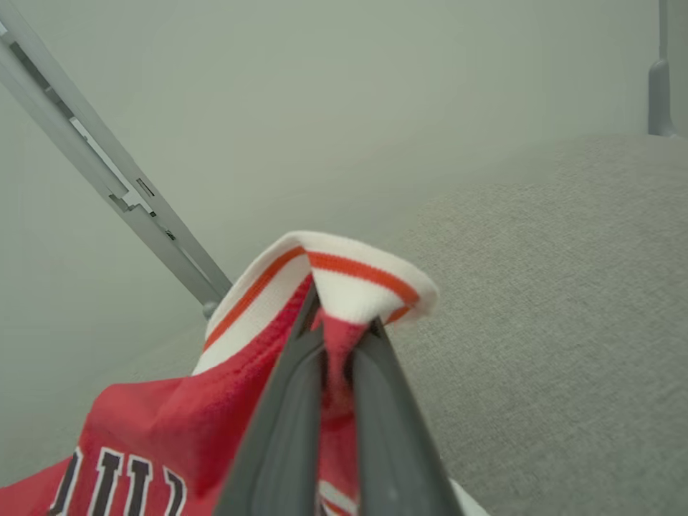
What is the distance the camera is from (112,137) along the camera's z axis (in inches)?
20.72

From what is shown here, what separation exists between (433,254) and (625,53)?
0.695 metres

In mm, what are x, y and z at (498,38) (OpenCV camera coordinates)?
(259, -370, 598)

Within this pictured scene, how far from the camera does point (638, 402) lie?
0.164 m

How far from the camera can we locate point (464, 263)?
0.281 metres

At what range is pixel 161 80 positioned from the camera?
0.508 meters

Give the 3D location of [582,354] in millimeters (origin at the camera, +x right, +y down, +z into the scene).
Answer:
(125, 51, 191)

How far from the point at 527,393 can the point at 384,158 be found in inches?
20.63

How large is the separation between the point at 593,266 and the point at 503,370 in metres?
0.096

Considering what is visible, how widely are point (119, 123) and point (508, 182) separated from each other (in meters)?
0.552

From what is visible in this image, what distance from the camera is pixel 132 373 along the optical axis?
0.369 meters

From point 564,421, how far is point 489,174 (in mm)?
284

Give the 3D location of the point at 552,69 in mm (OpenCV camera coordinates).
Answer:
(378, -341, 648)

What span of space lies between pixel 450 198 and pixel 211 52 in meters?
0.411

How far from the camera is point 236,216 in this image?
632 millimetres

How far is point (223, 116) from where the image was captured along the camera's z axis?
1.808 ft

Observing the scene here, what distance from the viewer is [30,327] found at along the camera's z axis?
2.071 ft

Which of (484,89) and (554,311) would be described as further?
(484,89)

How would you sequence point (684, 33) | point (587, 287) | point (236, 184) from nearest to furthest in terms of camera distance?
point (587, 287), point (236, 184), point (684, 33)

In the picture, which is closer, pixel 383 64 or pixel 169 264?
pixel 383 64

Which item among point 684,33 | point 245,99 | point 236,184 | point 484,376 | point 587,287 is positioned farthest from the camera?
point 684,33

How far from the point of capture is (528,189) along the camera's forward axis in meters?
0.331

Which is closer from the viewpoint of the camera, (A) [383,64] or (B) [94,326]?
(A) [383,64]
